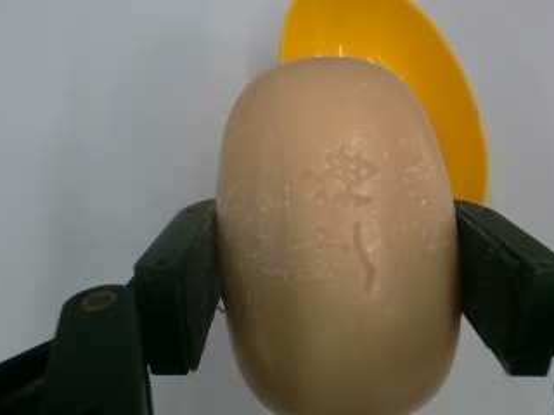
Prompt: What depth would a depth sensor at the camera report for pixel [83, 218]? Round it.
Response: Approx. 7 inches

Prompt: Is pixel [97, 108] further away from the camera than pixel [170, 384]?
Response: Yes

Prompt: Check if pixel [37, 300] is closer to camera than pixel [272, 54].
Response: Yes

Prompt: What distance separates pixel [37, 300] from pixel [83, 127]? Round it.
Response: Approx. 3 inches

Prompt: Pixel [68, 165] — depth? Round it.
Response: Approx. 8 inches

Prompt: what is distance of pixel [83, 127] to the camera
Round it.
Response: Approx. 8 inches

